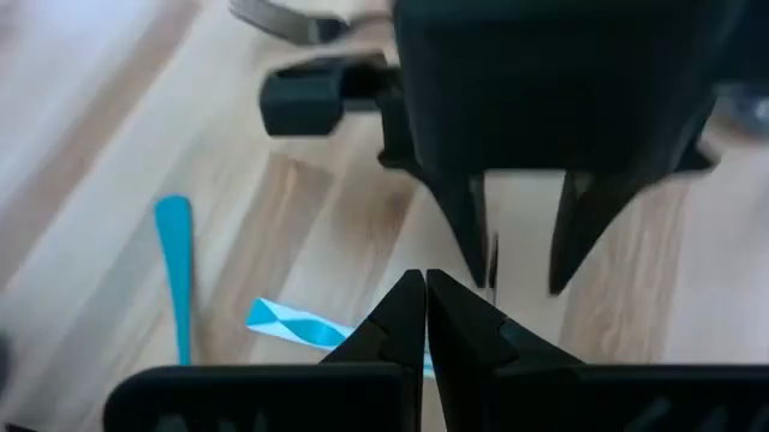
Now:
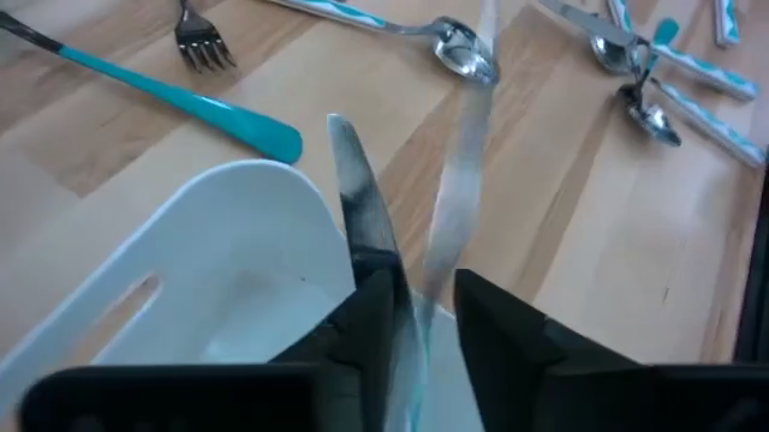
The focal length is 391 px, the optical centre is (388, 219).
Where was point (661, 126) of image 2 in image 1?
out of view
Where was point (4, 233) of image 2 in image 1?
out of view
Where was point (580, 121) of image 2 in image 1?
out of view
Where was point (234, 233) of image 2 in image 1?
out of view
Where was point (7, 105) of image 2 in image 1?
out of view
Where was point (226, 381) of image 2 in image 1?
on the gripper
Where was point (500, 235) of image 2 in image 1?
out of view
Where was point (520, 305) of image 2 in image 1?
on the gripper
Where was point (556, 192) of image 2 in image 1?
out of view
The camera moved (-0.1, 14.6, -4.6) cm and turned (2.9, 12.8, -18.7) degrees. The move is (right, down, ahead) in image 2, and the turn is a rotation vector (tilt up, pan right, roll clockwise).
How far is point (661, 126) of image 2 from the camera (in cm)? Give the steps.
Match in image 1: out of view, so can't triangulate
Depth by eye ≈ 27.3 cm
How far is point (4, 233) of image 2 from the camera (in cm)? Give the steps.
Match in image 1: out of view, so can't triangulate
Depth by eye ≈ 15.2 cm
